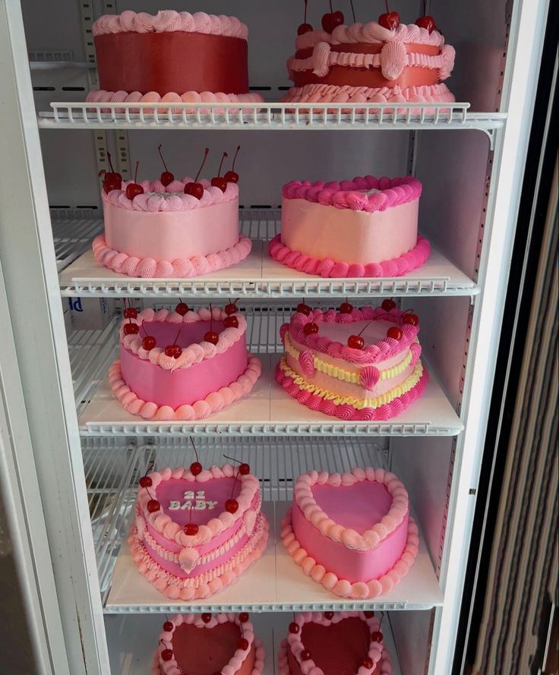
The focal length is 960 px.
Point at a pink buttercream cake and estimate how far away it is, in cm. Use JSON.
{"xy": [351, 228], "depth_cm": 130.0}
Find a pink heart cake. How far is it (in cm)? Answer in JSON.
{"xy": [370, 61], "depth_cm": 122.9}
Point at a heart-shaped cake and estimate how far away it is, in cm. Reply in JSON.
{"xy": [181, 363], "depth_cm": 135.3}
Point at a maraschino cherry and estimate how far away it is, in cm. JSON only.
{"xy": [196, 184], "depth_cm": 131.5}
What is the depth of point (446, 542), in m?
1.43
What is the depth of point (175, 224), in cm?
129.4
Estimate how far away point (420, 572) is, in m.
1.49
